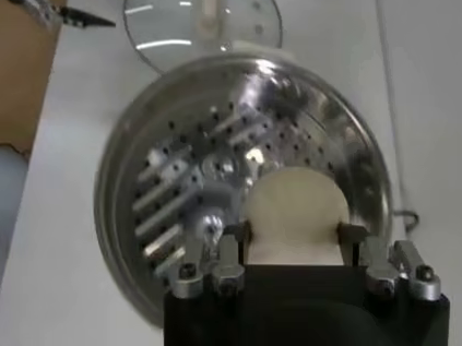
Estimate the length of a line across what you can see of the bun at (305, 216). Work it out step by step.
Actual size ≈ 6.5 cm
Opposite edges: (248, 216), (350, 216)
Apparent size = 350 - 248 = 102 px
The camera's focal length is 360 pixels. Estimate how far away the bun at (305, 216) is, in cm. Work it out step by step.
Distance from the camera = focal length · actual size / apparent size = 360 · 6.5 / 102 = 22.9 cm
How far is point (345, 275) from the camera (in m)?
0.157
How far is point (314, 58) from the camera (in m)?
0.681
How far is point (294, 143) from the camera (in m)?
0.449
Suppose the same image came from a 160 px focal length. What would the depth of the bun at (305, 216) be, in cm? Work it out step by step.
Distance from the camera = focal length · actual size / apparent size = 160 · 6.5 / 102 = 10.2 cm
